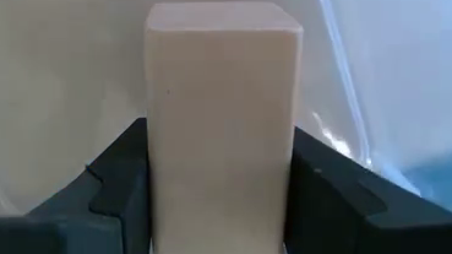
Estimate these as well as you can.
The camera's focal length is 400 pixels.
What is the depth value of the pale tan block at (221, 127)? No need to be exact.

7 centimetres

Point the gripper at the pale tan block at (221, 127): going by the camera picture, up or down?

up

